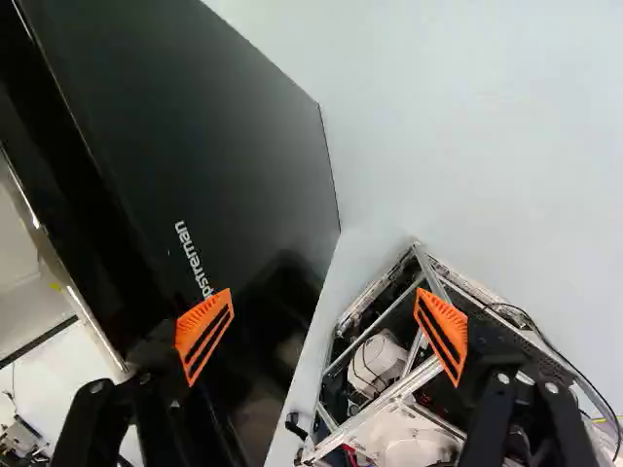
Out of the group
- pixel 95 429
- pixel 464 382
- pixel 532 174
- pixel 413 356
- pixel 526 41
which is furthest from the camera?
pixel 532 174

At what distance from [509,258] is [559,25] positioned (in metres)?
0.69

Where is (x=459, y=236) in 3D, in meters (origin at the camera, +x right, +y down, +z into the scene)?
(0.504, -0.025, 0.846)

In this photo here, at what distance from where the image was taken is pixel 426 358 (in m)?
0.46

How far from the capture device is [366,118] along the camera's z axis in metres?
0.77

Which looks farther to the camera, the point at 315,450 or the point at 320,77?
the point at 320,77

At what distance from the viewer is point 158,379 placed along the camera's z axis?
4.11 inches

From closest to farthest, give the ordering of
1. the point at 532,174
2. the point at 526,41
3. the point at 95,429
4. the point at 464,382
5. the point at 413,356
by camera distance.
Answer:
the point at 95,429 → the point at 464,382 → the point at 413,356 → the point at 526,41 → the point at 532,174

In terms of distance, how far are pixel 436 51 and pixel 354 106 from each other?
0.27m

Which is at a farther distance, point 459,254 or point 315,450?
point 459,254

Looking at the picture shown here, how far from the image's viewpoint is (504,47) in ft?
2.07

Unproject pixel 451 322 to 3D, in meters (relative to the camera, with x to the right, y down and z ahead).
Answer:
(0.075, 0.045, 0.134)

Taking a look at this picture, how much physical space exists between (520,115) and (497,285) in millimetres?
585

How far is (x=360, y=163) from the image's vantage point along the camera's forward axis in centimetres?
82.7

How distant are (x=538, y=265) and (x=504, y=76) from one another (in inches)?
25.25

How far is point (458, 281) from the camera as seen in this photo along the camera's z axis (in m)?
0.87

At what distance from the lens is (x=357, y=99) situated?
751mm

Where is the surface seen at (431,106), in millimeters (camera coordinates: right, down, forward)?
(343, -428, 720)

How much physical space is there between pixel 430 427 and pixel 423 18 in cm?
101.9

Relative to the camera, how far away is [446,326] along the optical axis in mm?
135

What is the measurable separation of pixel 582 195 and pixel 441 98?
1.813ft

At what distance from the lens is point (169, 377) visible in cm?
11.1

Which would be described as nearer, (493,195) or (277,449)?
(493,195)
